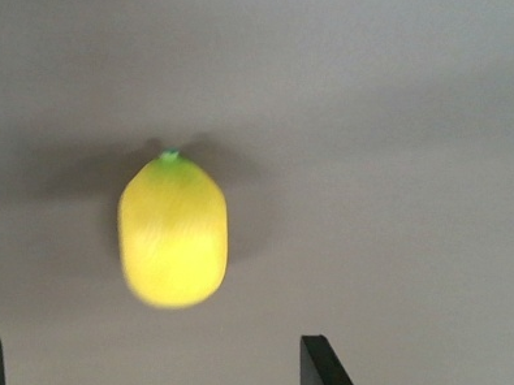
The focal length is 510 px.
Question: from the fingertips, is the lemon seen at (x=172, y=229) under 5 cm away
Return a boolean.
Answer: False

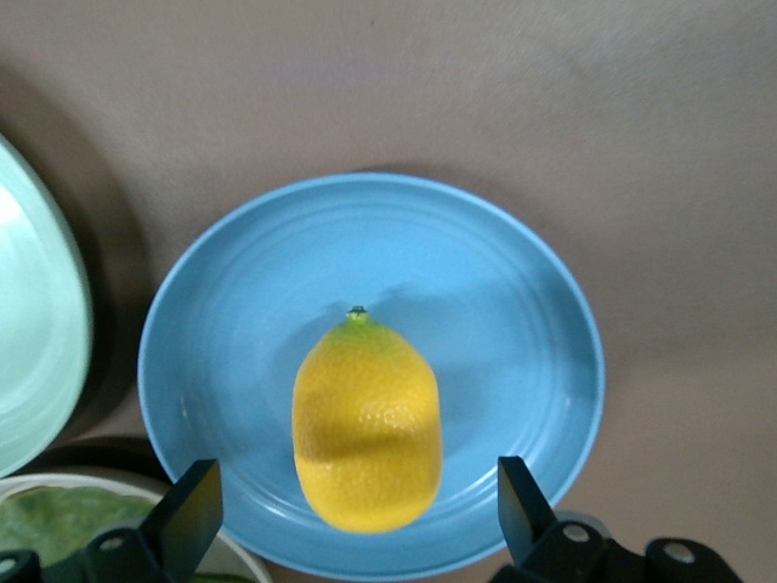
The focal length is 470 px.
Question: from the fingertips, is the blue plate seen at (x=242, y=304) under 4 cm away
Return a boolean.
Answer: False

